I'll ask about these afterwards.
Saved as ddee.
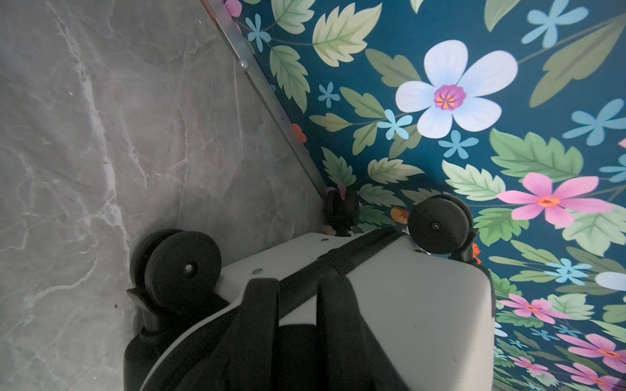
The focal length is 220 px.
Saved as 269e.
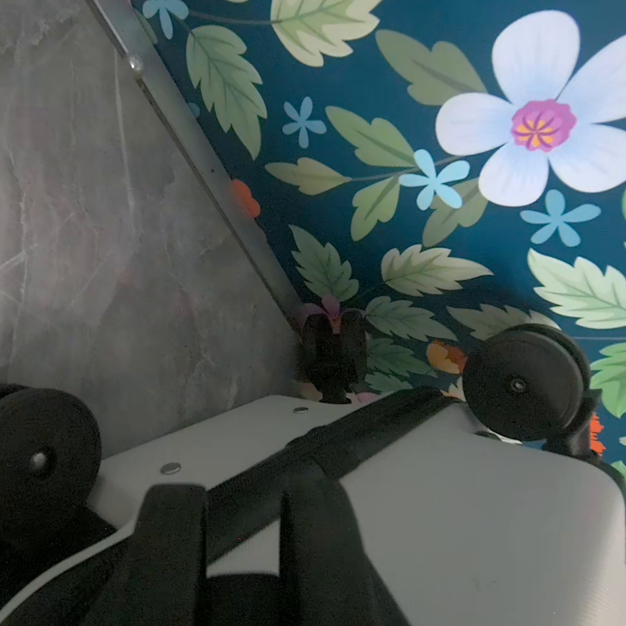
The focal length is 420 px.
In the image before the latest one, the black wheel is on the left.
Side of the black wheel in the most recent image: left.
